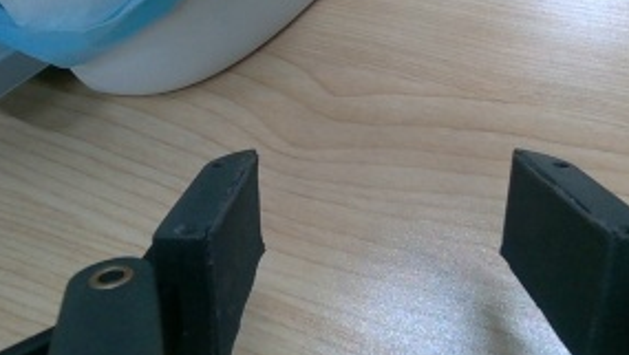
Which object, pixel (x=36, y=20) or pixel (x=1, y=168), has more distance to the camera? Answer in a sentence.

Pixel (x=1, y=168) is the farther one.

Based on this photo, what's the distance between pixel (x=464, y=312) and pixel (x=462, y=296) in mm? Answer in a sentence.

They're about 4 millimeters apart.

Would you say pixel (x=495, y=303) is behind pixel (x=186, y=305), depth-wise, from the camera's view?

Yes.

What distance separates pixel (x=186, y=305) from pixel (x=495, y=303) in mm? Answer in a sentence.

My estimate is 82 millimeters.

